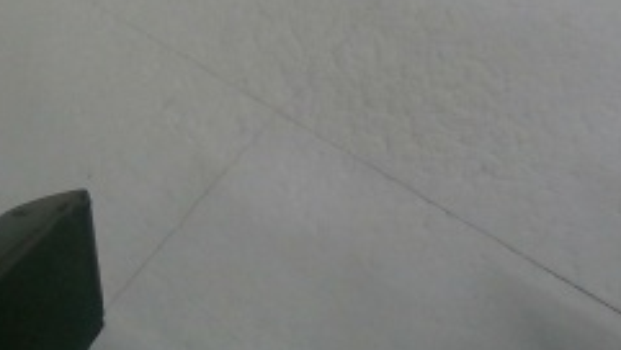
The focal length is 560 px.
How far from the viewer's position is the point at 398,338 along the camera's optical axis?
127 millimetres

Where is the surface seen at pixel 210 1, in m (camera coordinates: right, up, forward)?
(-0.033, 0.057, 0.183)

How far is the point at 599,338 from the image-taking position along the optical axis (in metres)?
0.120

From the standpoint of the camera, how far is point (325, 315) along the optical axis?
13.1 centimetres

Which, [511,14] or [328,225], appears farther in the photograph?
[511,14]

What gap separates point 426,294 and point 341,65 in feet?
0.232

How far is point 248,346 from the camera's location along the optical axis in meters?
0.131

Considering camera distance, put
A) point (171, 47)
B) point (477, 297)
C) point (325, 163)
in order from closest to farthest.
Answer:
1. point (477, 297)
2. point (325, 163)
3. point (171, 47)

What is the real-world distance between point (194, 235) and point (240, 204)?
1.4cm

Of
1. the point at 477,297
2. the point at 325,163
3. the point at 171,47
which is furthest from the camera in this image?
the point at 171,47

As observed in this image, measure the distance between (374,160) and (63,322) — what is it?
0.089 meters

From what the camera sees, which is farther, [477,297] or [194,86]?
[194,86]

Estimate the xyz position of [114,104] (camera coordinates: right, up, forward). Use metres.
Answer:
(-0.059, 0.021, 0.170)

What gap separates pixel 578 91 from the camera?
148 mm

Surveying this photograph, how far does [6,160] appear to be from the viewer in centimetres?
16.6

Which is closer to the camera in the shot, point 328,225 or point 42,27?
point 328,225

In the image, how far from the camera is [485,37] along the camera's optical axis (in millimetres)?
160

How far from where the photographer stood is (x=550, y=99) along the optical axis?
0.485 ft

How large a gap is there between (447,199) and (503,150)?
0.020m

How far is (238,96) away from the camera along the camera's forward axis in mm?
164

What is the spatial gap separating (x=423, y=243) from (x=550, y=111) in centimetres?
5.0

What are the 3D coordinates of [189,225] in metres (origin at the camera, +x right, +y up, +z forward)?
(-0.032, -0.013, 0.148)

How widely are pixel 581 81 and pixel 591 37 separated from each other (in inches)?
0.62
